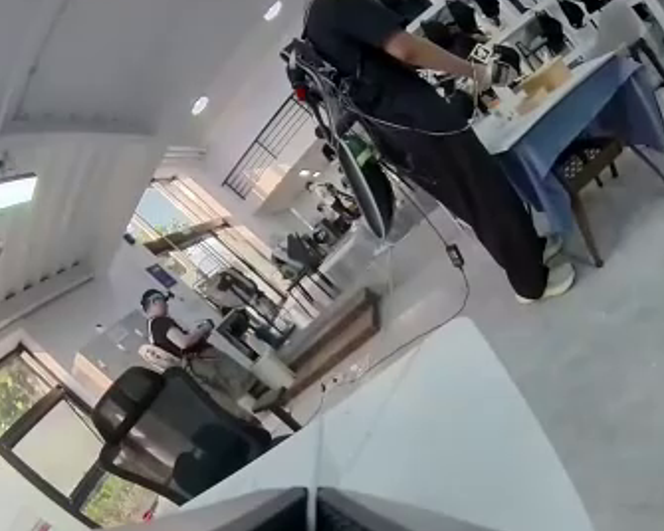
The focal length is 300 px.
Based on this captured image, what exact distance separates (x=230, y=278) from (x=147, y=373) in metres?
3.277

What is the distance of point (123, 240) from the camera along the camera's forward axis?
4.073m

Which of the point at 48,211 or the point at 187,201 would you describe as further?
the point at 187,201

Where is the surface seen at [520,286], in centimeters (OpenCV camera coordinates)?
(84.2, 6.0, 124.2)

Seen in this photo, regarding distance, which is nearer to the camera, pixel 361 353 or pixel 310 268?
pixel 361 353

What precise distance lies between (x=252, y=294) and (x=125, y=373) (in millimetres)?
3360

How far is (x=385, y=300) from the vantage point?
2.715m

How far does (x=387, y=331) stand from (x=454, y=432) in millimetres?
2112

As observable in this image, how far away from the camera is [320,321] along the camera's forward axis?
3.124 m

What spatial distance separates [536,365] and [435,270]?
4.685 feet

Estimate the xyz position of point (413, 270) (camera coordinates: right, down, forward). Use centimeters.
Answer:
(74.4, 3.2, 274.8)

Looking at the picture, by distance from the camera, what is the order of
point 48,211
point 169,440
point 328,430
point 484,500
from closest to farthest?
1. point 484,500
2. point 328,430
3. point 169,440
4. point 48,211

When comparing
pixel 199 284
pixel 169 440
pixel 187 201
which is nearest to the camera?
pixel 169 440

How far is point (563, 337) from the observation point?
1003mm

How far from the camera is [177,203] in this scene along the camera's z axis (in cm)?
510.3

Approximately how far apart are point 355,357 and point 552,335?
151.1 cm

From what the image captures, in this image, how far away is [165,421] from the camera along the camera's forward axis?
0.994m

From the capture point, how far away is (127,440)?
0.884 meters

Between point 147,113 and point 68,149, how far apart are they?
0.840m

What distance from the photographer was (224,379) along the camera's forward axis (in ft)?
8.391

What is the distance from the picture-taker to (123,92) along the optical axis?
7.063 feet

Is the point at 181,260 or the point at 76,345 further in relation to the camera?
the point at 181,260

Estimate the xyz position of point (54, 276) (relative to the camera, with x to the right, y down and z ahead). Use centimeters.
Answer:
(-314.3, -6.0, 270.2)
